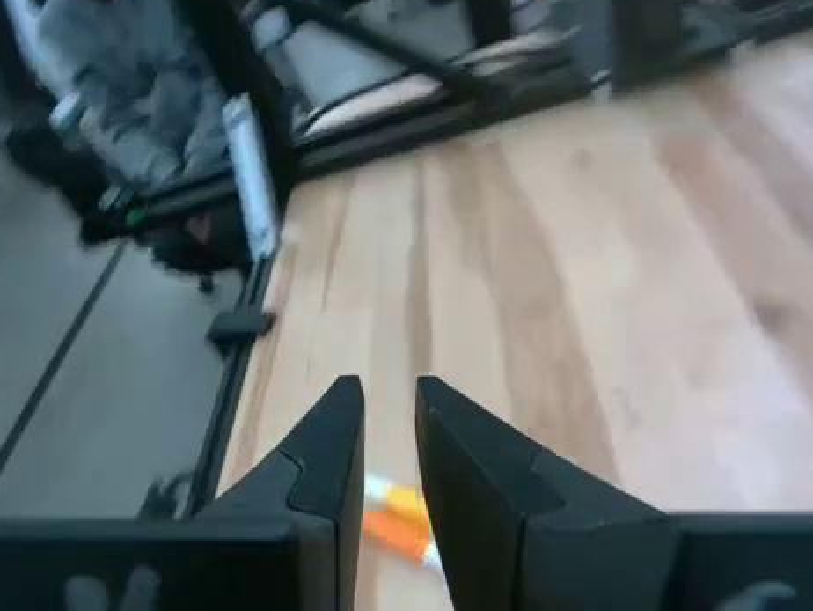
**Question:** camera view, up or down, to get the fingers pointed at the orange marker at column 403, row 537
**Answer:** down

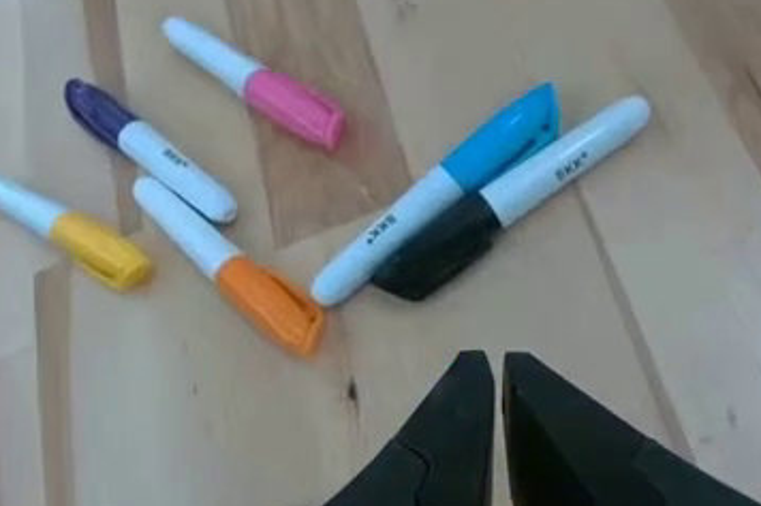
**Question:** camera view, up or down, to get the fingers pointed at the blue marker at column 518, row 133
**Answer:** up

